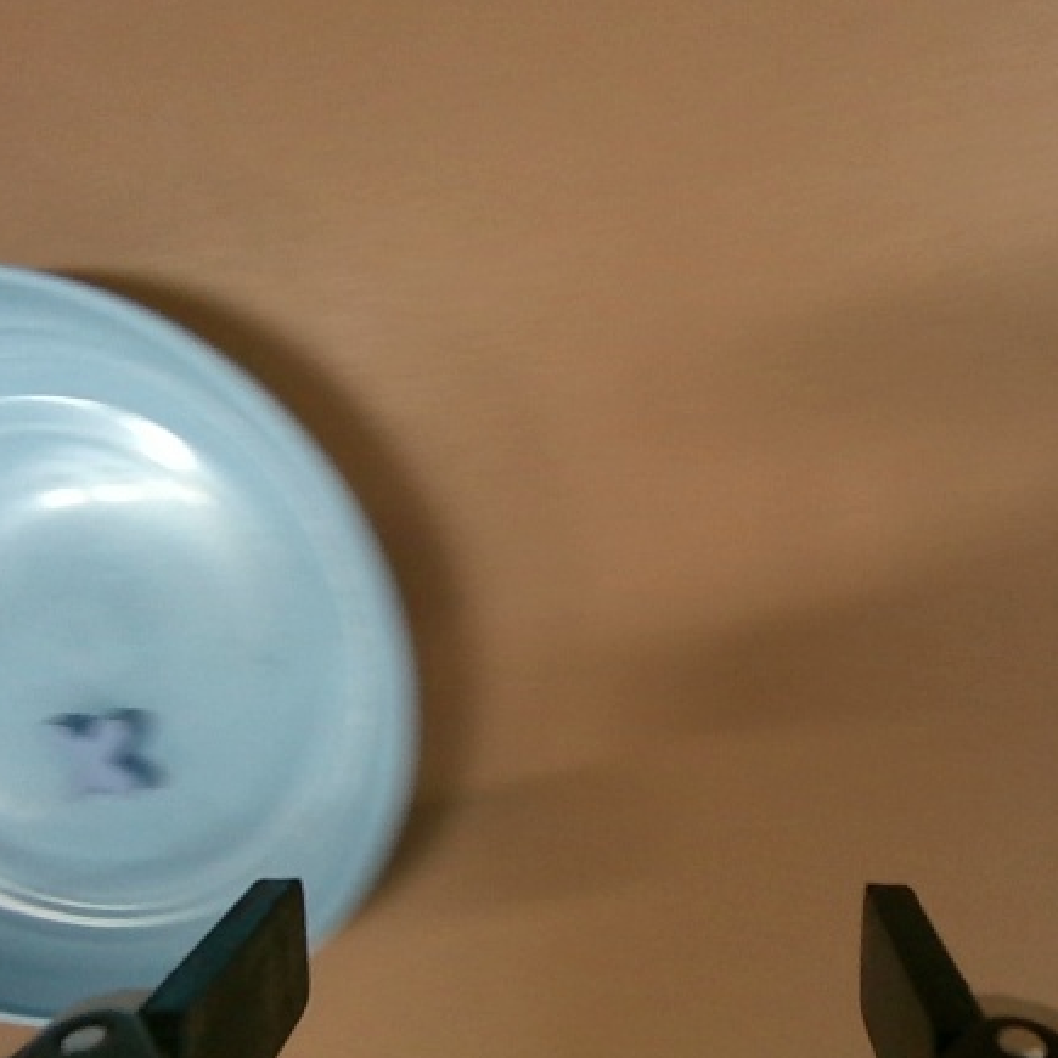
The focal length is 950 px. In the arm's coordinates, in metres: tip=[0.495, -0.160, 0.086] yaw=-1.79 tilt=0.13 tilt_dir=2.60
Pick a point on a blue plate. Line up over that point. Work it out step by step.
Blue plate: pixel (134, 665)
Where the gripper would land: (618, 738)
Gap right in the picture ~ -0.130 m
Gap up in the picture ~ 0.022 m
Picture right, in the arm's axes = (cos(yaw), sin(yaw)) = (cos(-1.79), sin(-1.79)) = (-0.217, -0.976)
Picture up, in the arm's axes = (-sin(yaw), cos(yaw)) = (0.976, -0.217)
Move = gap right * picture right + gap up * picture up = -0.130 * (-0.217, -0.976) + 0.022 * (0.976, -0.217) = (0.050, 0.122) m
Target = tip + move = (0.495, -0.160) + (0.050, 0.122) = (0.545, -0.038) m
Length of the move = sqrt(0.050**2 + 0.122**2) = 0.132 m
Lined up already (within 0.02 m)? 0.132 >= 0.02, so no
